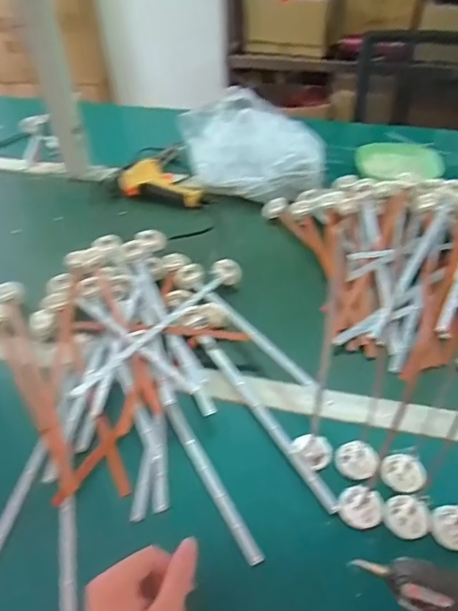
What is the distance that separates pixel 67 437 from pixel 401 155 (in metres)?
0.847

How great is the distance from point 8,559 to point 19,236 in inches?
20.73

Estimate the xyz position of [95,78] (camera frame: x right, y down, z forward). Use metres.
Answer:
(-0.646, -1.098, 2.358)

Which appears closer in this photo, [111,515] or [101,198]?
[111,515]

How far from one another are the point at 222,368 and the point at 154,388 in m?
0.085

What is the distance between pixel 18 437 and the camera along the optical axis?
23.41 inches

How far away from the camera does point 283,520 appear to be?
46.9cm

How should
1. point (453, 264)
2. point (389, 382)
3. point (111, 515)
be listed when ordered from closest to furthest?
1. point (111, 515)
2. point (389, 382)
3. point (453, 264)

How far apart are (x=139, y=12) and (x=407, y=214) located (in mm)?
1753

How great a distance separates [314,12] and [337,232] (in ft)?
4.693

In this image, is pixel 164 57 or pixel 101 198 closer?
pixel 101 198

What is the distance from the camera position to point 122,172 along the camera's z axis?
36.59 inches

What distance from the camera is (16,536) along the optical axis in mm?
528

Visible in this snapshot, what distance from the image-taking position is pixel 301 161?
0.837 meters

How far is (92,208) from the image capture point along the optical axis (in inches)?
35.71

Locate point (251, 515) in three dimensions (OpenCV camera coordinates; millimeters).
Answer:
(22, 204, 471)

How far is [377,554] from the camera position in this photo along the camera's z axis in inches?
17.32

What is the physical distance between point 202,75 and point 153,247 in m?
1.628

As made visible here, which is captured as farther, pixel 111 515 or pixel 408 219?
pixel 408 219

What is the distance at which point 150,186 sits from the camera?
89.5 centimetres

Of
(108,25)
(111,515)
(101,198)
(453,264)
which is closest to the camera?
(111,515)

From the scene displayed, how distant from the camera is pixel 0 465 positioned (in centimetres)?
57.3

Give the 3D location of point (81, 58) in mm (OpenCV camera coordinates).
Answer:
(-705, -1178, 2321)
